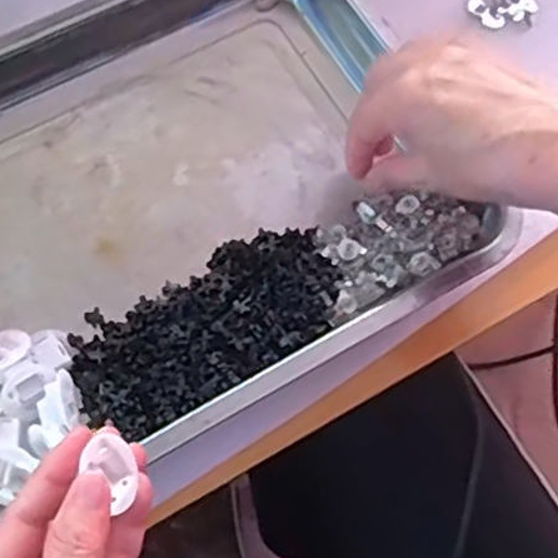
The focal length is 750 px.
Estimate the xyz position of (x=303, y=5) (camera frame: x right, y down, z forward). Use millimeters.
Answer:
(15, -187, 534)

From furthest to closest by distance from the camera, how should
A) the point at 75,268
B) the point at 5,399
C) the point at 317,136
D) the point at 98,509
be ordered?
the point at 317,136, the point at 75,268, the point at 5,399, the point at 98,509

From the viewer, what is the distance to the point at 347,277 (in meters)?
0.470

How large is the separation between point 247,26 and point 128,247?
18.2cm

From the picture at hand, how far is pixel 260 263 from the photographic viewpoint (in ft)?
1.500

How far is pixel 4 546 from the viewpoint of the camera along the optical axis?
29.9 centimetres

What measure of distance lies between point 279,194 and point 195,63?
0.112m

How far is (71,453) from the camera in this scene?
0.310m

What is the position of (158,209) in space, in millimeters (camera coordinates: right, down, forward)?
(-76, -43, 472)

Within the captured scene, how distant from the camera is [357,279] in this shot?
1.545 feet

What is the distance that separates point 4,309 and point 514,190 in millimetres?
288

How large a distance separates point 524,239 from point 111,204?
0.248 m

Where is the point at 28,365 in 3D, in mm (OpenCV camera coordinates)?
(-140, 48, 408)

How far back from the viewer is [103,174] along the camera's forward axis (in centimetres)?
47.7

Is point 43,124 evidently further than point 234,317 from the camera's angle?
Yes

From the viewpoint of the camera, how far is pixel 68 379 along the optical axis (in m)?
0.412

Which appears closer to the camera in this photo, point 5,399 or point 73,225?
point 5,399

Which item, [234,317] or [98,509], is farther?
[234,317]

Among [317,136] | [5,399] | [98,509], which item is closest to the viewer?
[98,509]

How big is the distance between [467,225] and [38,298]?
0.873 feet

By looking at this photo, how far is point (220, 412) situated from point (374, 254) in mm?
146

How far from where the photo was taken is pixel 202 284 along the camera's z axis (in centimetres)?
44.9

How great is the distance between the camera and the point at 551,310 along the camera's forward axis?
2.298ft
